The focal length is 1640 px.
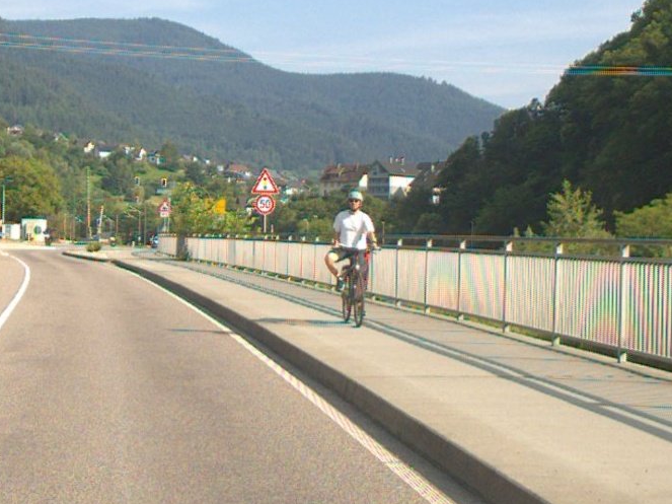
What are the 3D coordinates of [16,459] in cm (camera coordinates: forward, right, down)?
(1082, -214, 133)

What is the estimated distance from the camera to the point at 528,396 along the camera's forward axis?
13309mm

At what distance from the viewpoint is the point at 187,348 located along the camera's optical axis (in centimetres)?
2064

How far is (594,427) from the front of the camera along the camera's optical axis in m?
11.3

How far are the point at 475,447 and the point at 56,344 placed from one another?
11.6 meters

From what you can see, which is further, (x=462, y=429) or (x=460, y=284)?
(x=460, y=284)

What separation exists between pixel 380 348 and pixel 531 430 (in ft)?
24.1

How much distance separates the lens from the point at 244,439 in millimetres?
11920

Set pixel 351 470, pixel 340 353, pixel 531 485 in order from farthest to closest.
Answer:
pixel 340 353
pixel 351 470
pixel 531 485

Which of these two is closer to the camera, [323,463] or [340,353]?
[323,463]

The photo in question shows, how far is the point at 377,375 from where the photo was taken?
15.0 metres

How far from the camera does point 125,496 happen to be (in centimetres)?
939

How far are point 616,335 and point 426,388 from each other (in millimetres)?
3990

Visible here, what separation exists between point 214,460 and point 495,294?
1196cm

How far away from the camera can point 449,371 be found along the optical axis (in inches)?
612

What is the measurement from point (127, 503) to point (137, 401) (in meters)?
5.27

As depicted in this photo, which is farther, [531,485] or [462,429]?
[462,429]

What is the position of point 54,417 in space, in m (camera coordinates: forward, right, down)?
(13.06, -2.27, 1.27)

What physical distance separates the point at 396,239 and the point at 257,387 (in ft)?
43.7

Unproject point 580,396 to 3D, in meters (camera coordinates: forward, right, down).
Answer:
(13.36, 1.94, 1.10)

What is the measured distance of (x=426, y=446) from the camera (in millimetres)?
11483

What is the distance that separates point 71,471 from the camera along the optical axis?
10.3m

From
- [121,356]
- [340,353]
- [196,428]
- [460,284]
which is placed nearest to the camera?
[196,428]
